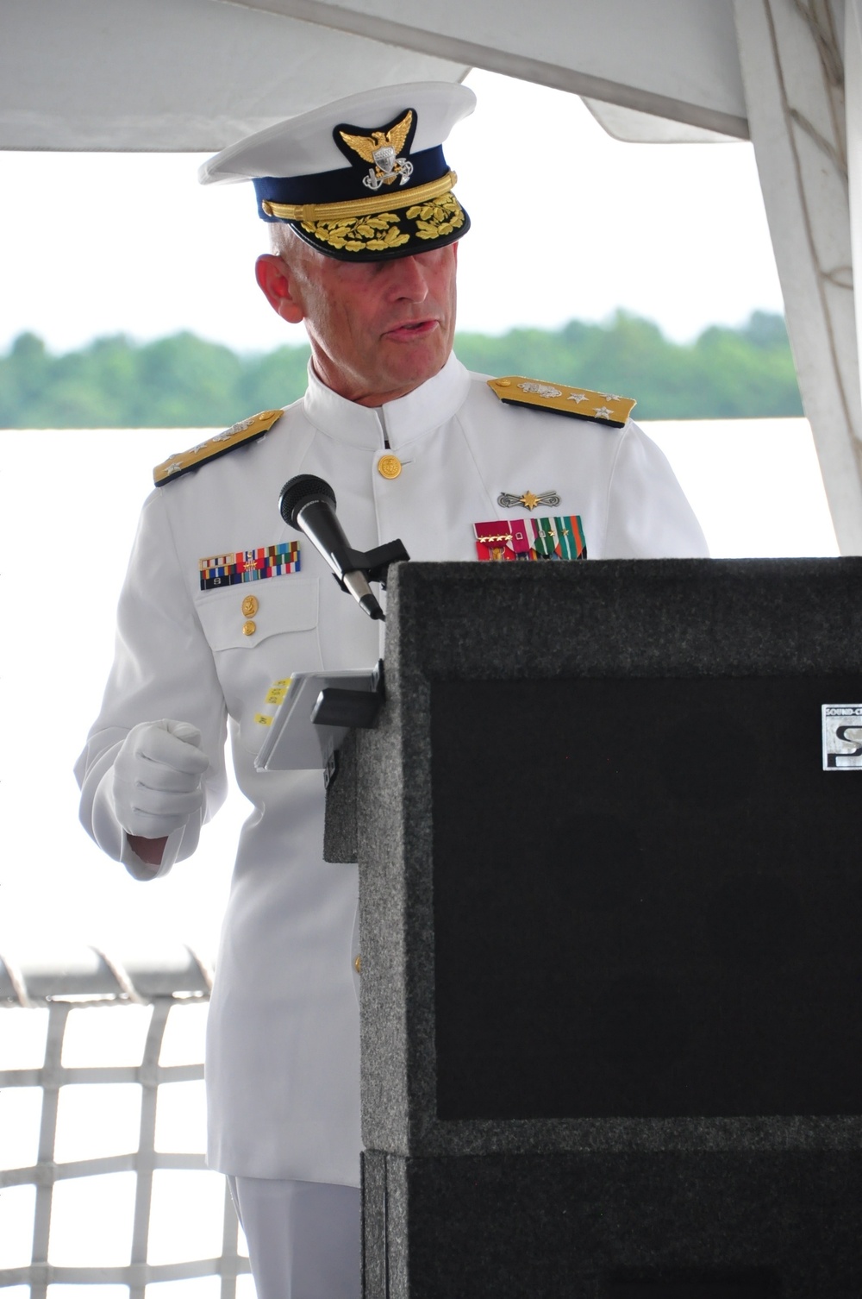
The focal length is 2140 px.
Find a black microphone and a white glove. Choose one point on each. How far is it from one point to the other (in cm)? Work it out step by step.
Black microphone: pixel (327, 536), depth ~ 179.5 cm
White glove: pixel (159, 778), depth ~ 205.0 cm
Difference in the image plane ~ 27.9 cm
Depth difference = 205.0 - 179.5 = 25.5 cm
Straight-line distance = sqrt(difference in the image plane**2 + depth difference**2) = sqrt(27.9**2 + 25.5**2) = 37.8 cm
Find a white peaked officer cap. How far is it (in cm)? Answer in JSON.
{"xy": [359, 171], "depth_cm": 238.3}
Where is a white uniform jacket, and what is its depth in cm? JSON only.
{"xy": [325, 629], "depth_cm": 237.6}
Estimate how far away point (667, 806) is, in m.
1.58
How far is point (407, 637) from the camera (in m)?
1.58
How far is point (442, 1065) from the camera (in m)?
1.56
